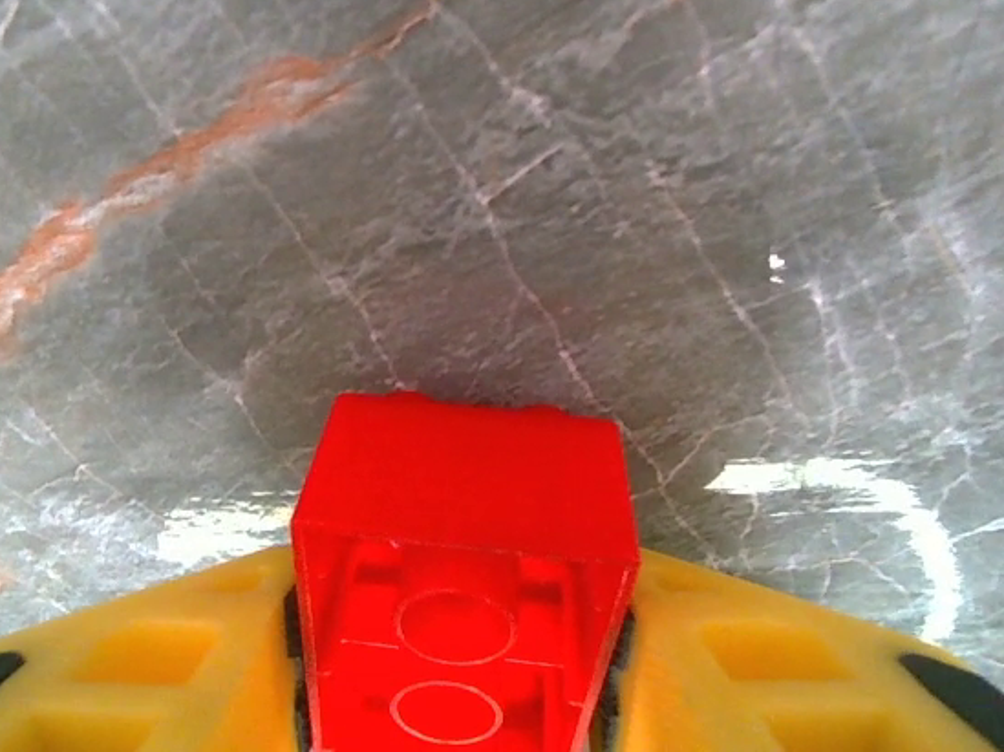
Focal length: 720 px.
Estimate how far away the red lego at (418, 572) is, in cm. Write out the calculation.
Actual span: about 3.2 cm
Endpoints: (297, 572), (635, 572)
Span in pixels = 635 - 297 = 338 px
Depth = focal length * actual span / span in pixels = 720 * 3.2 / 338 = 6.8 cm
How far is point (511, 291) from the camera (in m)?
0.077
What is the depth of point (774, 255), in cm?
7.2
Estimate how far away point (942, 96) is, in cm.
6.3
